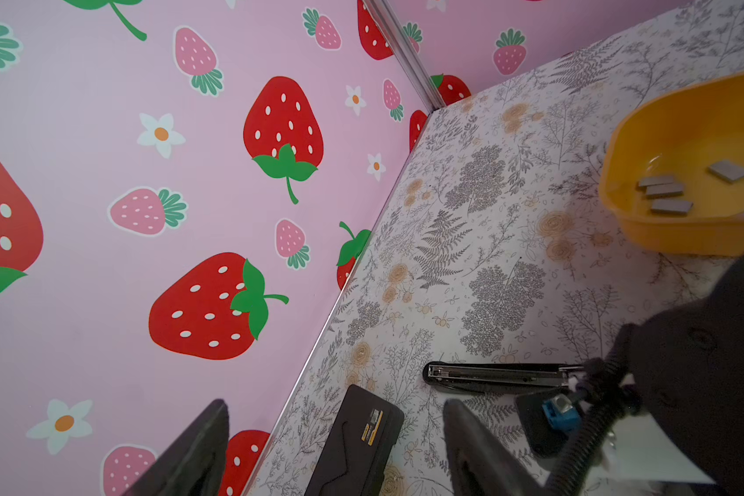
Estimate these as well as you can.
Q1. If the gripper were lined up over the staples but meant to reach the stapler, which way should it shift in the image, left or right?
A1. left

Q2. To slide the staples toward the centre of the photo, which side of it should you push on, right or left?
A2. right

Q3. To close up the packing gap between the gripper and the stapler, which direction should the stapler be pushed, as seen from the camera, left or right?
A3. left

